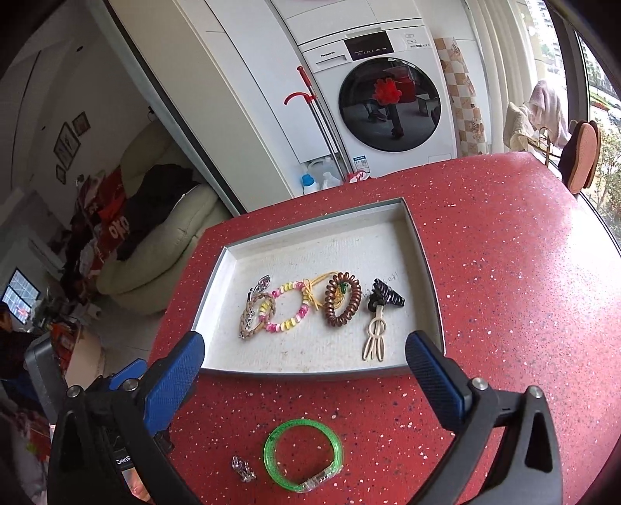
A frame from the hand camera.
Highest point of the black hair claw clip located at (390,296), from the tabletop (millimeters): 37
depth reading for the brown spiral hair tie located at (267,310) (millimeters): 296
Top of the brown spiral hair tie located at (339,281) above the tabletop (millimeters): 28
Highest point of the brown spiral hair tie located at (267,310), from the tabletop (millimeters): 19
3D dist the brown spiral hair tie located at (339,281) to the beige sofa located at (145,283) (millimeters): 1215
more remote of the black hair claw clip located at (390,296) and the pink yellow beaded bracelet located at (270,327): pink yellow beaded bracelet
